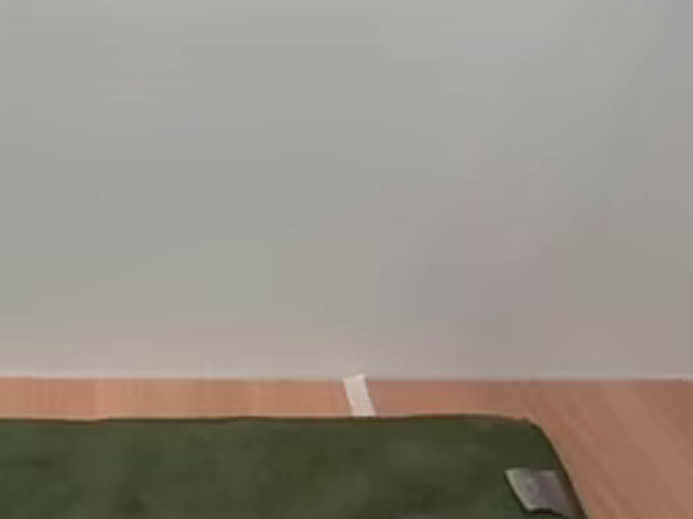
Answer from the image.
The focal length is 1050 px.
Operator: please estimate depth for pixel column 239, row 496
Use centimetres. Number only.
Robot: 49.5
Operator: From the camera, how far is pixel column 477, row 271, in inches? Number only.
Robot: 22.6
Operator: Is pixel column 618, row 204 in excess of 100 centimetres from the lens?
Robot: No
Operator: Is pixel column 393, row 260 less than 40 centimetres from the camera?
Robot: No
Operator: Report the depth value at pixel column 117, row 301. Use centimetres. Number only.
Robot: 54.1
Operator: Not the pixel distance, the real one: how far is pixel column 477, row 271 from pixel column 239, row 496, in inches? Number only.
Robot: 7.0
